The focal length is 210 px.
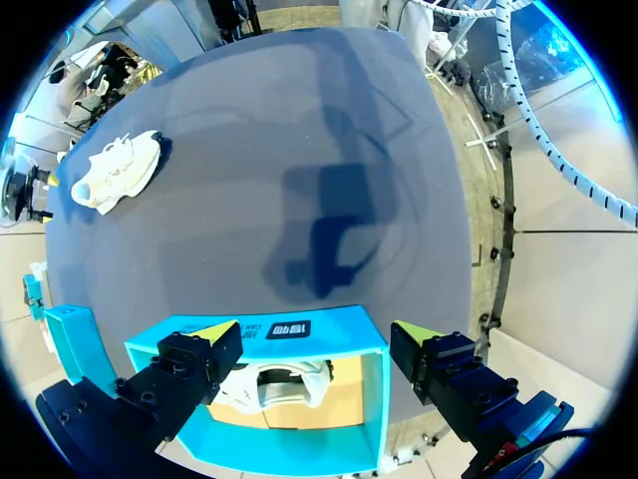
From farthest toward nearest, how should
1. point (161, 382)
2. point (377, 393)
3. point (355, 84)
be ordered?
point (355, 84)
point (377, 393)
point (161, 382)

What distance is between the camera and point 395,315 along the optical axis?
1.083ft

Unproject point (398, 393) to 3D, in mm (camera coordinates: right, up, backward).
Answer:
(167, -309, -333)

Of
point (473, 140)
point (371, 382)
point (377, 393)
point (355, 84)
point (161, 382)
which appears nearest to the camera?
point (161, 382)

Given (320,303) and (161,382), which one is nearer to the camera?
(161,382)

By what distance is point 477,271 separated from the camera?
1116 millimetres

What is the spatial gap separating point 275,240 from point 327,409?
349mm

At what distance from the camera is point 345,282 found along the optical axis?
32.9 cm

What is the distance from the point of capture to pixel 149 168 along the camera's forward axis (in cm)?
27.9

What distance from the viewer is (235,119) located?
0.323m

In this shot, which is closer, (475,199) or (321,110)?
(321,110)

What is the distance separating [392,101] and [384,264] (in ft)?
1.029

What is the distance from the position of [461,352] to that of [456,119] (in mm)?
1692

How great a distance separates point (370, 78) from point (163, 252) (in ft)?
1.761

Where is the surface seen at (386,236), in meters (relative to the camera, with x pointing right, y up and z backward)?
(0.111, 0.013, -0.328)

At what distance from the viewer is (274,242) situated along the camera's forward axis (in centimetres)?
32.8

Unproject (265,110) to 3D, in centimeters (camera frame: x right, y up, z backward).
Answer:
(-9.5, 24.6, -32.3)

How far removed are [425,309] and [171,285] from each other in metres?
0.474

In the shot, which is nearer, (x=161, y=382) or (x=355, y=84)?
(x=161, y=382)

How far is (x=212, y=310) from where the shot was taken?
12.98 inches

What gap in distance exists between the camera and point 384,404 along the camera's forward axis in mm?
192

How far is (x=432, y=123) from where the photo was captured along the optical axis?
0.323 m

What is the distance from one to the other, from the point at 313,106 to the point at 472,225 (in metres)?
1.295
